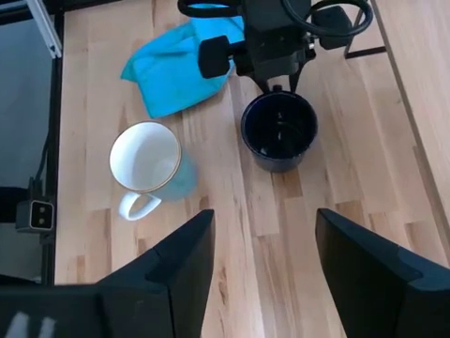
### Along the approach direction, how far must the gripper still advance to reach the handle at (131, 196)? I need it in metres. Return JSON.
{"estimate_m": 0.261}

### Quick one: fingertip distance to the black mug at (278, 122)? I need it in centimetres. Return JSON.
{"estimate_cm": 37.6}

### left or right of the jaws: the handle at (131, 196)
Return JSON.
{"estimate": "left"}

